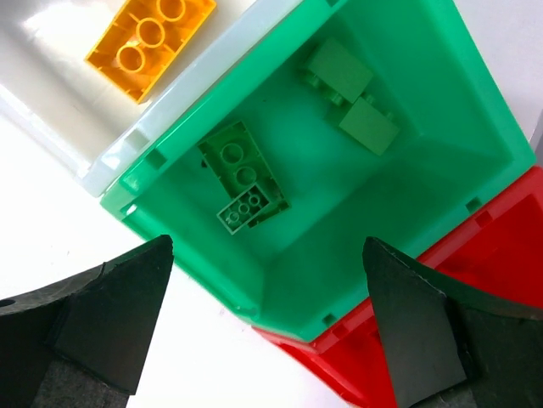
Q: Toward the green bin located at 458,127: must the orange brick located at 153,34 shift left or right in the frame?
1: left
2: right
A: 2
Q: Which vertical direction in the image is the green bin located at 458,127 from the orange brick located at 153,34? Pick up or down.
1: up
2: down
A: 2
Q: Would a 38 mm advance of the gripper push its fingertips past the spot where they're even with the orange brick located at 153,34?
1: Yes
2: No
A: 2
